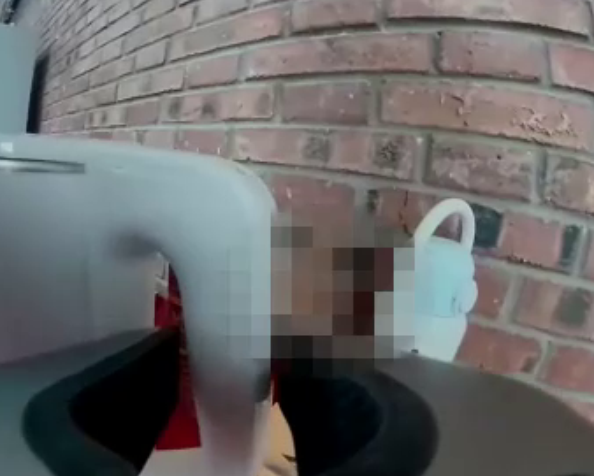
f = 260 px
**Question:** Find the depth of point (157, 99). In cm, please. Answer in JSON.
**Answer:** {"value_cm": 40.0}

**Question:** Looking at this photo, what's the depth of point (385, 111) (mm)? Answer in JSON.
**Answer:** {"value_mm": 273}

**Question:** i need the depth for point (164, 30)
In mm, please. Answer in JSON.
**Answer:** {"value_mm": 367}

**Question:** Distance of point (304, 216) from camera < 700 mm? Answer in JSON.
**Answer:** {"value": true}

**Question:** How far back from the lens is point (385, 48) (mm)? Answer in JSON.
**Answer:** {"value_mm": 256}

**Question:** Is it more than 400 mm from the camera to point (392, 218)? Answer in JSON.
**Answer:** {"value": false}

